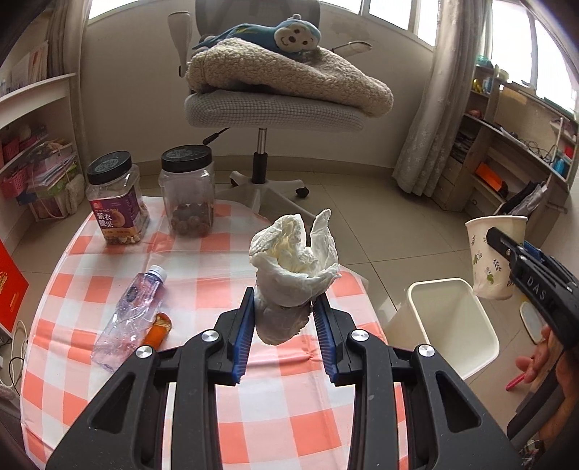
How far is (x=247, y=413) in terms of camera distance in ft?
0.656

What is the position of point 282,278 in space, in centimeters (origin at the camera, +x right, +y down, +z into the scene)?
(-0.1, 1.6, 9.2)

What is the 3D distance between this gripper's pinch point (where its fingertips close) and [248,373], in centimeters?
17.9

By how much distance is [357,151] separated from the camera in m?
1.300

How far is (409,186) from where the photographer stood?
4.010 ft

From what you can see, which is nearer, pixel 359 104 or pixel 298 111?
pixel 298 111

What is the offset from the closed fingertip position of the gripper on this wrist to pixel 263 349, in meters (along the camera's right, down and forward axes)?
(-0.028, 0.110, 0.138)

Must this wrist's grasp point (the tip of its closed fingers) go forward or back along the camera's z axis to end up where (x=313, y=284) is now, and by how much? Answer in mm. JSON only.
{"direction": "back", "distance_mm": 39}

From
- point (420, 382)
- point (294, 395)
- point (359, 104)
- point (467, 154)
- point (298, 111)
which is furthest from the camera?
point (467, 154)

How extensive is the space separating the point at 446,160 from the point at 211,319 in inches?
61.06

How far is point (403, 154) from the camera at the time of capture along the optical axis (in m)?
1.202

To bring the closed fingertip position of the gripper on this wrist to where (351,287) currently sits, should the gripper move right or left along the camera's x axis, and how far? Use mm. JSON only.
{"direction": "right", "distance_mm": 114}

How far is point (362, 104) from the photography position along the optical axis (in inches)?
19.10

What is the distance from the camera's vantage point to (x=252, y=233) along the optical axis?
0.435 metres

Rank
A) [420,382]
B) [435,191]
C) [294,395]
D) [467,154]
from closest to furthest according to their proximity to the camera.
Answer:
1. [420,382]
2. [294,395]
3. [467,154]
4. [435,191]

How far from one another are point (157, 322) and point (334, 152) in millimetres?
1311

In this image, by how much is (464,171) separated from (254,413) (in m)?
1.648

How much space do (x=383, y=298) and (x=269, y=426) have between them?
60.3 cm

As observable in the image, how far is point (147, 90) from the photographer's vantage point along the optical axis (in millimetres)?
784

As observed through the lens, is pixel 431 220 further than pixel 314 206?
Yes

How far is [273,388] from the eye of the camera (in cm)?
23.0

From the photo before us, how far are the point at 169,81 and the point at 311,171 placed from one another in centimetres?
99.1

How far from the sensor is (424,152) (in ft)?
3.451

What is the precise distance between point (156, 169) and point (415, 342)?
4.559 ft

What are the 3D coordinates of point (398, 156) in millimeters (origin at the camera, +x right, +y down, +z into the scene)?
(809, -589, 1360)

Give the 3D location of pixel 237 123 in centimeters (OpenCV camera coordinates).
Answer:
(-9.5, -23.1, 39.5)
